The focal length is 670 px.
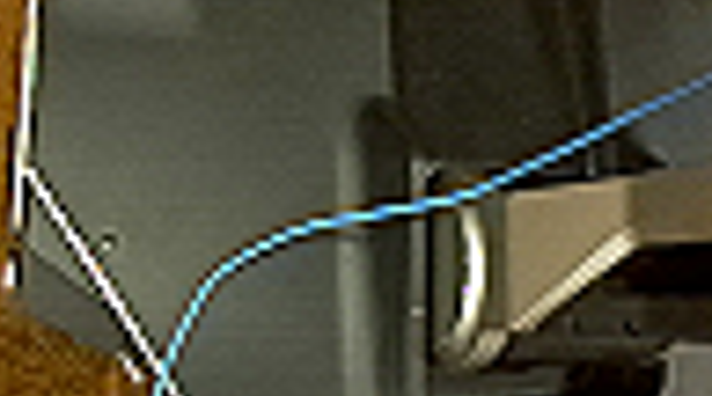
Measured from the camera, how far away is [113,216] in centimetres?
38.7

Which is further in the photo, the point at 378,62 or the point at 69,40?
the point at 378,62

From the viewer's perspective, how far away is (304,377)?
391 millimetres

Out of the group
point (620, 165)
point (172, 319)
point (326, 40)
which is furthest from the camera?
point (620, 165)

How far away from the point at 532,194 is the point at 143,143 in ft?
0.741

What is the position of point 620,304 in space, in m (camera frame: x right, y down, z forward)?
(0.124, 0.050, 0.305)

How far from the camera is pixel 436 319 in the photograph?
0.383m

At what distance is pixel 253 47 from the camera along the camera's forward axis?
43.6 cm

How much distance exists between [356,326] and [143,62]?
0.204 meters

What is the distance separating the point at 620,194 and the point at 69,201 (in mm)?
292

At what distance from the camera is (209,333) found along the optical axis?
0.384 meters

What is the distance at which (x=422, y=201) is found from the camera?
0.383 metres

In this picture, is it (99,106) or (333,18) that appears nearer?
(99,106)

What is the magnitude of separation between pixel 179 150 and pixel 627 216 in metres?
0.256

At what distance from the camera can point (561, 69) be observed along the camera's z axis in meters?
0.545

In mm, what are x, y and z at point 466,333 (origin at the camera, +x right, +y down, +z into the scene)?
(61, 75, 360)

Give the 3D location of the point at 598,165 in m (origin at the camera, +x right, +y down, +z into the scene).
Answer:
(0.188, -0.026, 0.510)

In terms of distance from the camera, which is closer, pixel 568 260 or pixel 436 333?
pixel 568 260

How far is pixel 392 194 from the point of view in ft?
1.412

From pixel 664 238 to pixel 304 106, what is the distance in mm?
240

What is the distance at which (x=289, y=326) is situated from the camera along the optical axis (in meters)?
0.396

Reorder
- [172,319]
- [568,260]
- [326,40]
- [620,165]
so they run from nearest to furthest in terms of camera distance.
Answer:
[568,260] < [172,319] < [326,40] < [620,165]

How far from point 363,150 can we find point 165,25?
0.143 m
